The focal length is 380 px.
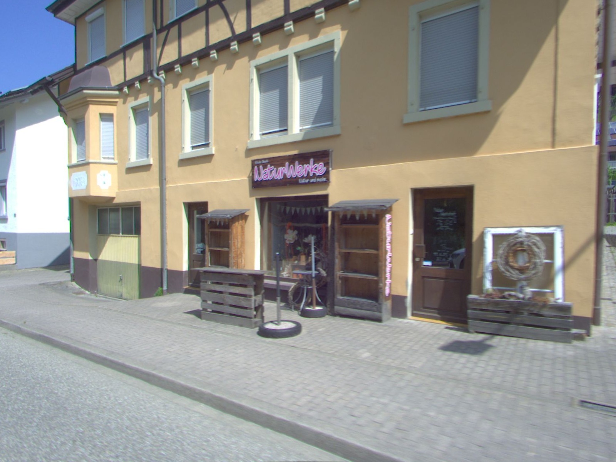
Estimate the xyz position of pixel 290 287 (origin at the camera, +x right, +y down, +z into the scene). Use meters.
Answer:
(-0.35, 1.09, 7.53)

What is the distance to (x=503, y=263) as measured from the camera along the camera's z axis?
17.2 feet

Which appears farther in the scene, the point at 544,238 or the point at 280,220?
the point at 280,220

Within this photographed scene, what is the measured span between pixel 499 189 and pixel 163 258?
8287mm

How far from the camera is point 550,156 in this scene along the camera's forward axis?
5.11m

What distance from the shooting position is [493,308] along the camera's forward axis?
514 centimetres

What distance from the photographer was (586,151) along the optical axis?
4880 mm

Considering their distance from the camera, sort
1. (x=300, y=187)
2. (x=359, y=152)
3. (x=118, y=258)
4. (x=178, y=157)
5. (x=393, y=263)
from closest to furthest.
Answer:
(x=393, y=263), (x=359, y=152), (x=300, y=187), (x=178, y=157), (x=118, y=258)

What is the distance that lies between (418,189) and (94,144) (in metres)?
9.95

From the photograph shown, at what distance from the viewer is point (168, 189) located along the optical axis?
10.0m

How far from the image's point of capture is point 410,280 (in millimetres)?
6295

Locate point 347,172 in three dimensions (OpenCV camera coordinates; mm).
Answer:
(712, -1014, 6859)

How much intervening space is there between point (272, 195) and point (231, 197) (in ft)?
4.08

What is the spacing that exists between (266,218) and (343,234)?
2.47 meters

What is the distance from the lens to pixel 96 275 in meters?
12.8

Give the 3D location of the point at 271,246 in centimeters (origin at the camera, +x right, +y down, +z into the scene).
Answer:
(-86, 35, 888)

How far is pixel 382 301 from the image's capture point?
599 centimetres

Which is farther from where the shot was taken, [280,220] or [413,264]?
[280,220]

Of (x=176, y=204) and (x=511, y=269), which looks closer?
(x=511, y=269)

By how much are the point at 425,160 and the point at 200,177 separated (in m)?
5.55

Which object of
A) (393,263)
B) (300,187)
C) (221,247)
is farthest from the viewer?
(221,247)

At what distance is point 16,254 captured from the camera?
16900mm

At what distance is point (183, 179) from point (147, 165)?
65.9 inches
